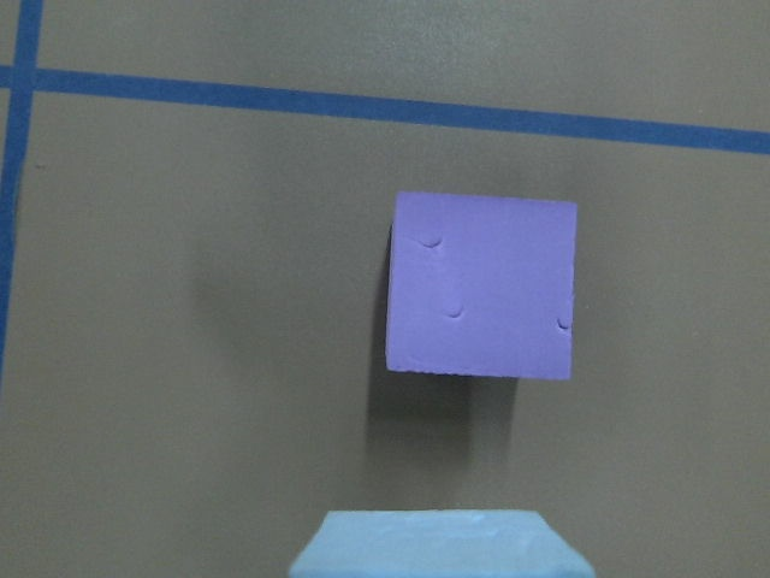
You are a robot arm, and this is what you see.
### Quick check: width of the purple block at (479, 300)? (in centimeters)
6.1

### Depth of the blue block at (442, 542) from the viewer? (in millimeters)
134

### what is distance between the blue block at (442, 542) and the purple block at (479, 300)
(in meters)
0.078

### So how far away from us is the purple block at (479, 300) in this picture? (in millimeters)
184

